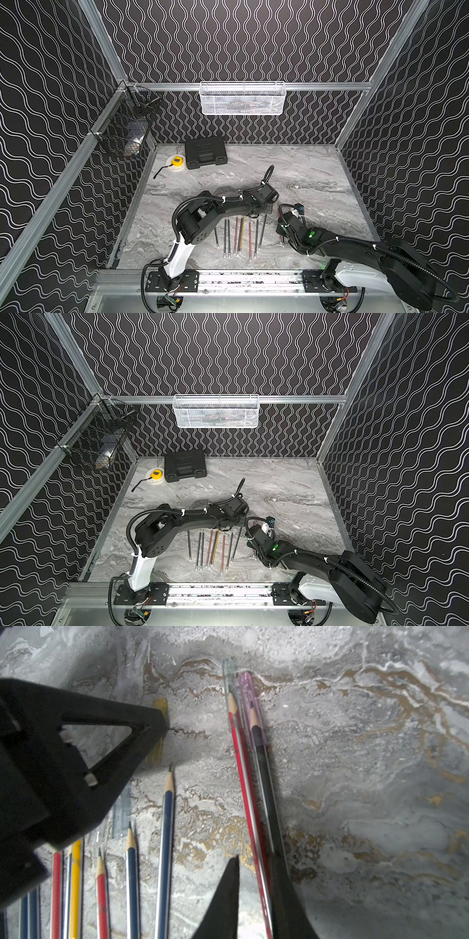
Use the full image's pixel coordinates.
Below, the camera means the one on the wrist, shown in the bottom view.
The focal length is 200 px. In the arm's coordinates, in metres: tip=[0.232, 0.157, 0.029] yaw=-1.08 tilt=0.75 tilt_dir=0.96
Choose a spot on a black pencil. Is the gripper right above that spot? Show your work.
Black pencil: at (267, 782)
Going straight down, the gripper lands at: (269, 860)
Offset right in the image ≈ -0.002 m
Offset up in the image ≈ 0.041 m
Image right, in the arm's axes = (cos(yaw), sin(yaw)) = (cos(-1.08), sin(-1.08)) = (0.471, -0.882)
Image up, in the arm's axes = (-sin(yaw), cos(yaw)) = (0.882, 0.471)
Move = offset right · image right + offset up · image up = -0.002 · (0.471, -0.882) + 0.041 · (0.882, 0.471) = (0.035, 0.021) m
Goal = tip + move = (0.232, 0.157) + (0.035, 0.021) = (0.267, 0.178) m
Length of the move = √(0.035² + 0.021²) = 0.041 m
Lined up (within 0.02 m)? 0.041 ≥ 0.02, so no
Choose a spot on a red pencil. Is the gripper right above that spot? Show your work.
Red pencil: at (249, 797)
Going straight down, the gripper lands at: (269, 860)
Offset right in the image ≈ -0.013 m
Offset up in the image ≈ 0.032 m
Image right, in the arm's axes = (cos(yaw), sin(yaw)) = (cos(-1.08), sin(-1.08)) = (0.471, -0.882)
Image up, in the arm's axes = (-sin(yaw), cos(yaw)) = (0.882, 0.471)
Move = offset right · image right + offset up · image up = -0.013 · (0.471, -0.882) + 0.032 · (0.882, 0.471) = (0.022, 0.027) m
Goal = tip + move = (0.232, 0.157) + (0.022, 0.027) = (0.254, 0.184) m
Length of the move = √(0.022² + 0.027²) = 0.035 m
Lined up (within 0.02 m)? 0.035 ≥ 0.02, so no
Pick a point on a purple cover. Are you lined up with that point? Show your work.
Purple cover: at (248, 686)
Going straight down, the gripper lands at: (269, 860)
Offset right in the image ≈ -0.013 m
Offset up in the image ≈ 0.098 m
Image right, in the arm's axes = (cos(yaw), sin(yaw)) = (cos(-1.08), sin(-1.08)) = (0.471, -0.882)
Image up, in the arm's axes = (-sin(yaw), cos(yaw)) = (0.882, 0.471)
Move = offset right · image right + offset up · image up = -0.013 · (0.471, -0.882) + 0.098 · (0.882, 0.471) = (0.080, 0.058) m
Goal = tip + move = (0.232, 0.157) + (0.080, 0.058) = (0.312, 0.215) m
Length of the move = √(0.080² + 0.058²) = 0.099 m
Lined up (within 0.02 m)? 0.099 ≥ 0.02, so no
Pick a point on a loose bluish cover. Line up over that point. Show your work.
Loose bluish cover: at (122, 808)
Going straight down, the gripper lands at: (269, 860)
Offset right in the image ≈ -0.128 m
Offset up in the image ≈ 0.022 m
Image right, in the arm's axes = (cos(yaw), sin(yaw)) = (cos(-1.08), sin(-1.08)) = (0.471, -0.882)
Image up, in the arm's axes = (-sin(yaw), cos(yaw)) = (0.882, 0.471)
Move = offset right · image right + offset up · image up = -0.128 · (0.471, -0.882) + 0.022 · (0.882, 0.471) = (-0.041, 0.123) m
Goal = tip + move = (0.232, 0.157) + (-0.041, 0.123) = (0.191, 0.280) m
Length of the move = √((-0.041)² + 0.123²) = 0.130 m
Lined up already (within 0.02 m)? 0.130 ≥ 0.02, so no
